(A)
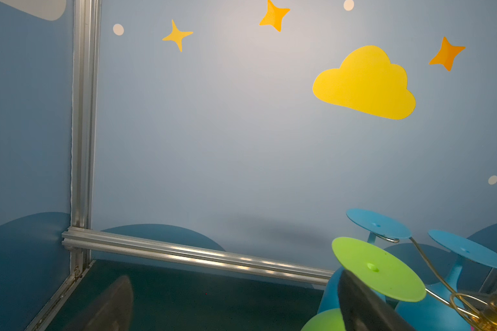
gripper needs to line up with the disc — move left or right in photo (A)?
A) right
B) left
A
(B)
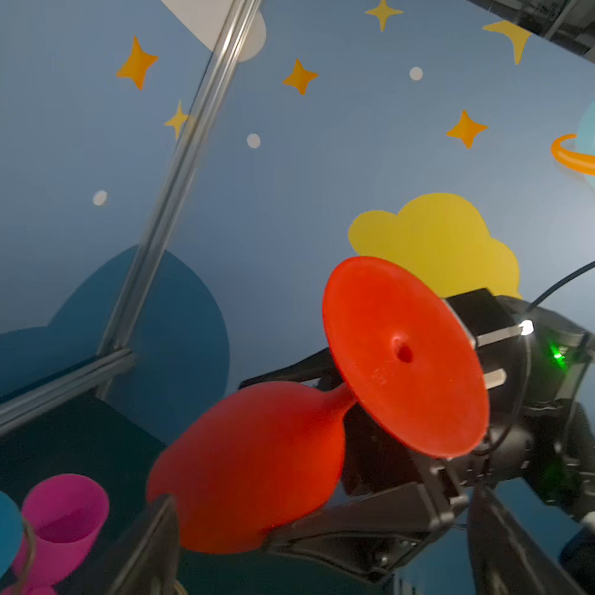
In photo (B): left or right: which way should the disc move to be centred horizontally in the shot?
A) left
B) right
A
